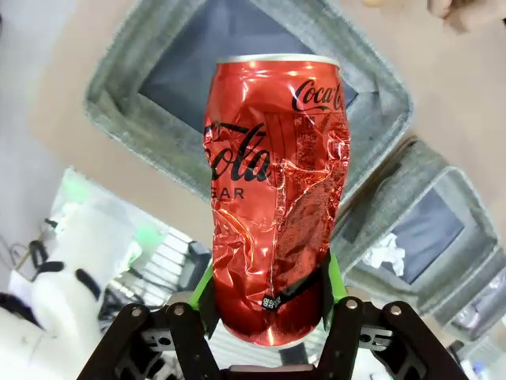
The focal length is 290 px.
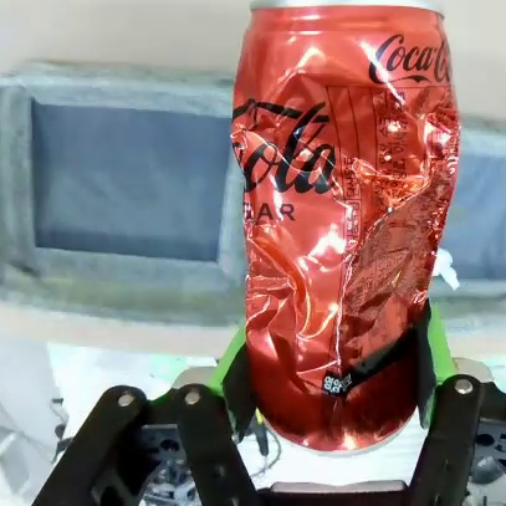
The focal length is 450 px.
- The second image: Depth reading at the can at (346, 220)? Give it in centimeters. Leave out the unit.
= 10
